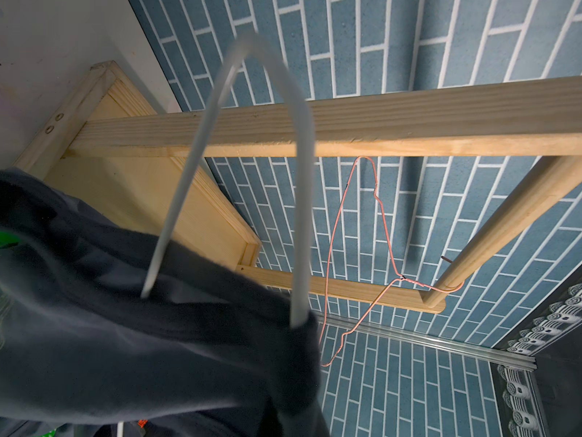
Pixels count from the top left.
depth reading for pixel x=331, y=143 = 19.1cm
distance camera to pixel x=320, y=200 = 62.7cm
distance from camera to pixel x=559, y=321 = 63.9cm
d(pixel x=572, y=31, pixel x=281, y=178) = 49.3cm
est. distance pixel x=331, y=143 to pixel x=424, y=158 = 36.4cm
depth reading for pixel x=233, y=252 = 74.9cm
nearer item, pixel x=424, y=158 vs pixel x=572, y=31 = pixel x=572, y=31
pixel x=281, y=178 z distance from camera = 61.9cm
